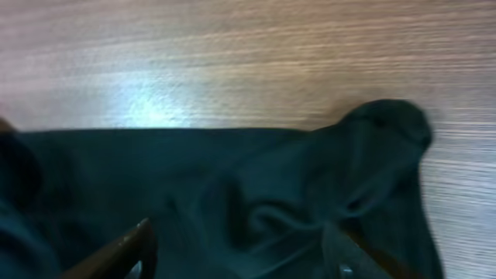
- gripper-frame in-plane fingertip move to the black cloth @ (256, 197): right: 0.008m, down: 0.055m
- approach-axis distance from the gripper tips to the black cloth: 0.092m
